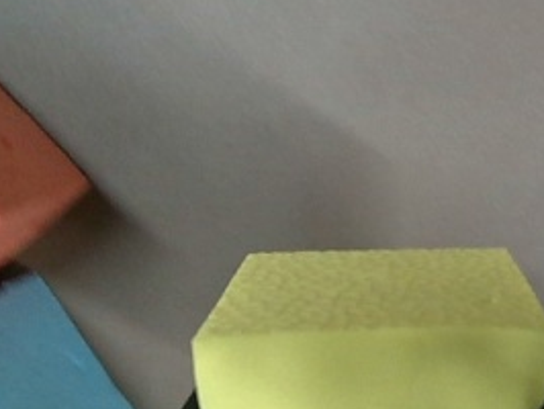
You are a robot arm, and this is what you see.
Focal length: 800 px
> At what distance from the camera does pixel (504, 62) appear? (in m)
About 0.236m.
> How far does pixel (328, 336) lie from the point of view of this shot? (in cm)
Roughly 13.6cm.
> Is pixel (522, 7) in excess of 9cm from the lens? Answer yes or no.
yes
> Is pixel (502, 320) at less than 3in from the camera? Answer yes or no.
no
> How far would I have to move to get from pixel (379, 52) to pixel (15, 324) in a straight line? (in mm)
I'd say 130mm.
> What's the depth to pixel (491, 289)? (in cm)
About 15.1cm.
